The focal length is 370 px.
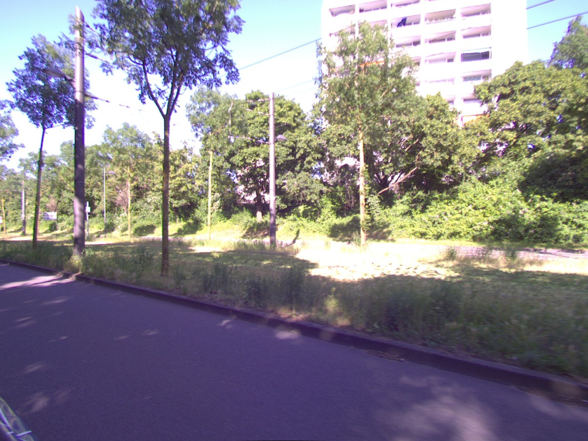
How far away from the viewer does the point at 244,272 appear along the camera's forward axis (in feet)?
29.0

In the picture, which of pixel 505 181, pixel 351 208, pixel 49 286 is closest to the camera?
pixel 49 286

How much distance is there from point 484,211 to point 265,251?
15193mm

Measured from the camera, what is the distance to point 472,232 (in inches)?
881

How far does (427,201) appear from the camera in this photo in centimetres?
2694

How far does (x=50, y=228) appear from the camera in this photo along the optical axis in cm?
6303

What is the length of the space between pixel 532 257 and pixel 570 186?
15.0 meters

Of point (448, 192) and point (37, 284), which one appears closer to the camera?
point (37, 284)

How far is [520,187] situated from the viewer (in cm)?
2526

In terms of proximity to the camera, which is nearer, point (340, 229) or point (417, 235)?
point (417, 235)

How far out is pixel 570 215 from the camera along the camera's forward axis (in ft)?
68.2

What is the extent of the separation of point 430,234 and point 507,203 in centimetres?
478

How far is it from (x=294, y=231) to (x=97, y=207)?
1380 inches

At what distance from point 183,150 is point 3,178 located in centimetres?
2501

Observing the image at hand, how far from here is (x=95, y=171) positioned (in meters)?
33.9

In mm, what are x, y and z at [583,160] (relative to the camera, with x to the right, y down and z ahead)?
(18220, -3679, 23537)

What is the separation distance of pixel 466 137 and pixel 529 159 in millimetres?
6358

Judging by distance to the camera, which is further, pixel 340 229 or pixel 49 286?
pixel 340 229

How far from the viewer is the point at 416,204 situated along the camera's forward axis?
2793 centimetres

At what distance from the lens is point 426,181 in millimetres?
30382

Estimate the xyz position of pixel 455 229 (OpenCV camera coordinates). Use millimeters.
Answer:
(9806, 532, 22510)

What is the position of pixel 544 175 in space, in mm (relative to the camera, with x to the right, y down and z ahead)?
(16766, -2958, 24981)

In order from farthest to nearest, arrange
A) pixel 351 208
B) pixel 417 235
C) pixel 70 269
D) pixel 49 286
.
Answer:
pixel 351 208 > pixel 417 235 > pixel 70 269 > pixel 49 286
